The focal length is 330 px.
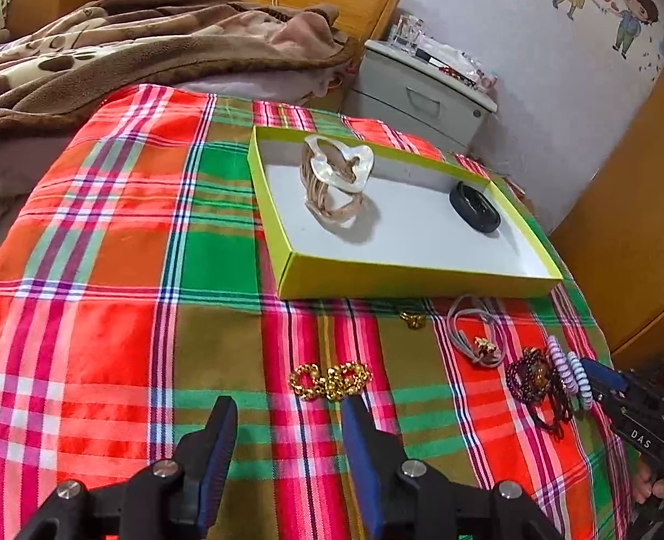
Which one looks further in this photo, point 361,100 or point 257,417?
point 361,100

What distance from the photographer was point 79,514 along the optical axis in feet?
0.139

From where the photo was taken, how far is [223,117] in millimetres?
299

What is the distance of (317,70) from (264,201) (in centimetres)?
63.8

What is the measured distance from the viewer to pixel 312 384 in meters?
0.152

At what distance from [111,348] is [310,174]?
16.5 cm

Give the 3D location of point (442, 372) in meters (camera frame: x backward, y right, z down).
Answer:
(-0.184, 0.067, 0.058)

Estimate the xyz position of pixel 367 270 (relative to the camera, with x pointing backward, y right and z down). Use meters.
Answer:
(-0.173, 0.018, 0.000)

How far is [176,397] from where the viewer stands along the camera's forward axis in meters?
0.122

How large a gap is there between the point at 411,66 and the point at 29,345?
0.986 metres

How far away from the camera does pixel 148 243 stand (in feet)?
0.561

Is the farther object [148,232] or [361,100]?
[361,100]

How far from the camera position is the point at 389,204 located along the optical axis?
0.929ft

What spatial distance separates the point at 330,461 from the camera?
0.129 metres

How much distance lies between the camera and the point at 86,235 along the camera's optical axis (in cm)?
15.9

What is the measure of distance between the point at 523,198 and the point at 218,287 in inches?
53.32

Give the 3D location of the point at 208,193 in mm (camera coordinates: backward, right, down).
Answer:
(-219, -84, -55)

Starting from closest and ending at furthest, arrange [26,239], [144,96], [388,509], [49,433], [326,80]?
1. [388,509]
2. [49,433]
3. [26,239]
4. [144,96]
5. [326,80]

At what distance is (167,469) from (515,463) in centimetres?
19.6

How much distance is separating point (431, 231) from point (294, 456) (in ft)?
0.712

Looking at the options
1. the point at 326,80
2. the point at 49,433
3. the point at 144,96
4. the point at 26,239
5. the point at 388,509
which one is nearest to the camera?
the point at 388,509

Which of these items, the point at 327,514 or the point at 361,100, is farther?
the point at 361,100

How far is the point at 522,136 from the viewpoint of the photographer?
1.159m
